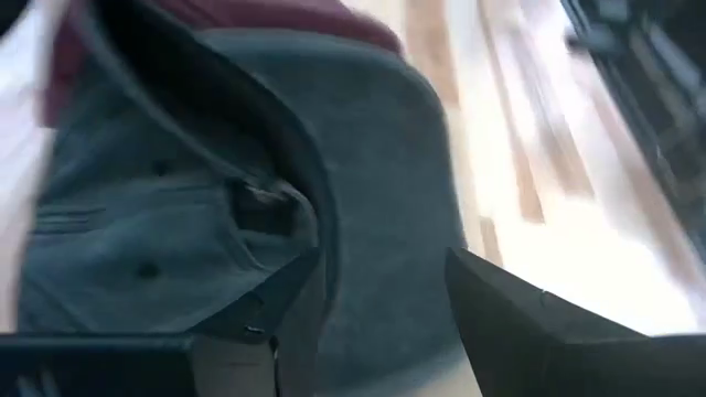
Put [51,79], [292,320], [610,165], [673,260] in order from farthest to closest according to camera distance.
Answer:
[610,165] > [673,260] > [51,79] > [292,320]

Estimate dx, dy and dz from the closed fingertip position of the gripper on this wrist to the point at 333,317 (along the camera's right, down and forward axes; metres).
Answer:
(-0.020, 0.034, 0.056)

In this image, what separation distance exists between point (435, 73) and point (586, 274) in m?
0.19

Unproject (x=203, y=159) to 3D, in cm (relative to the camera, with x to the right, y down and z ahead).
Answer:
(-7.7, -2.2, 18.1)

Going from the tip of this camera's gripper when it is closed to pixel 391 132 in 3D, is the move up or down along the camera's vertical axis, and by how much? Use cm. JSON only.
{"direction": "up", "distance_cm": 5.6}

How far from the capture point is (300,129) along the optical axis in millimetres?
174

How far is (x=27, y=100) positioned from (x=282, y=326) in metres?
0.27

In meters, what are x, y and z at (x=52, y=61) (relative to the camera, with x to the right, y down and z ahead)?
(-0.151, -0.070, 0.176)

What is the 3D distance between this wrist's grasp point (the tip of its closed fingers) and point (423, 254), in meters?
0.09

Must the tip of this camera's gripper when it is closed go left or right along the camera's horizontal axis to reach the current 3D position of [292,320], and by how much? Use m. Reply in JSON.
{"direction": "left", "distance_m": 0.022}

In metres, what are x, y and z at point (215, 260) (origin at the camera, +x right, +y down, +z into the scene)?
(-0.071, 0.030, 0.180)

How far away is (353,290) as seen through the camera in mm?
174

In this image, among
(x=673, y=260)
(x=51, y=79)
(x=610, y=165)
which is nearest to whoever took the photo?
(x=51, y=79)

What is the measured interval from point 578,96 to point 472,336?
1.013ft

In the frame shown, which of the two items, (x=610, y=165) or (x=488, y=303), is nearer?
(x=488, y=303)

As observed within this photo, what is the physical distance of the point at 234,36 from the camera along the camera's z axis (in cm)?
15.7

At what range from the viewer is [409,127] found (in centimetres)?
19.1

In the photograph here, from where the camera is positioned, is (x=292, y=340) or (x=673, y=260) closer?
(x=292, y=340)

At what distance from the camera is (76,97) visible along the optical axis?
18.0 cm

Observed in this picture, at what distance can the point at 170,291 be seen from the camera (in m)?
0.17

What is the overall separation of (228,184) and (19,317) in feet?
0.35

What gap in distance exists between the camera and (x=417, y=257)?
192mm

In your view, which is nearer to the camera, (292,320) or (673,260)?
(292,320)

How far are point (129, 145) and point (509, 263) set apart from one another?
0.22 m

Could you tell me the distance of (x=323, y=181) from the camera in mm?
181

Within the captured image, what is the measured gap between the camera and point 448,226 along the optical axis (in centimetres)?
20.7

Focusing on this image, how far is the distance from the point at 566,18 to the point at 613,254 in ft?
1.00
